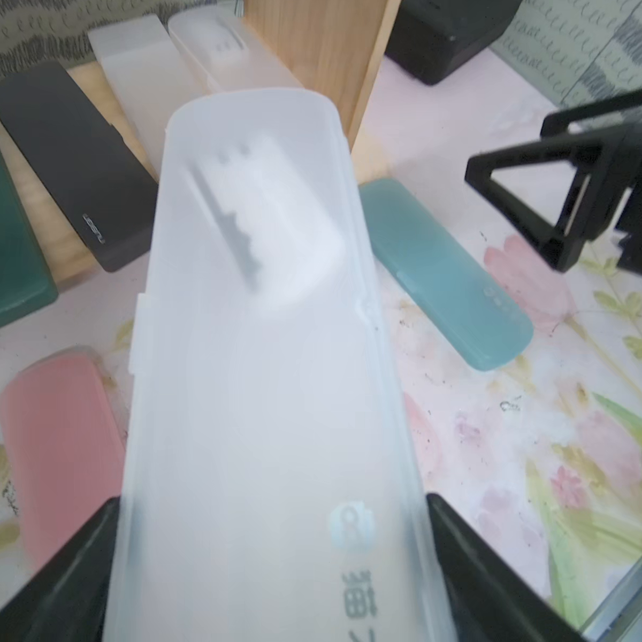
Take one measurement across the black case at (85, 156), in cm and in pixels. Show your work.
Physical size ≈ 7.0 cm
Endpoints: (44, 185), (119, 133)
Size in the image = √((119 − 44)² + (185 − 133)²) = 91 px
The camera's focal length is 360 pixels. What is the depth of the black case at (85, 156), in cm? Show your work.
Distance from the camera = focal length × physical size ÷ size in the image = 360 × 7.0 ÷ 91 = 27.7 cm
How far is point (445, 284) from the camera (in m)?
0.353
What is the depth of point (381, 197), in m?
0.390
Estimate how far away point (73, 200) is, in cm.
26.7
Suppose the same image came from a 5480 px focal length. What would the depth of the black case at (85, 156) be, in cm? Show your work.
Distance from the camera = focal length × physical size ÷ size in the image = 5480 × 7.0 ÷ 91 = 421.5 cm
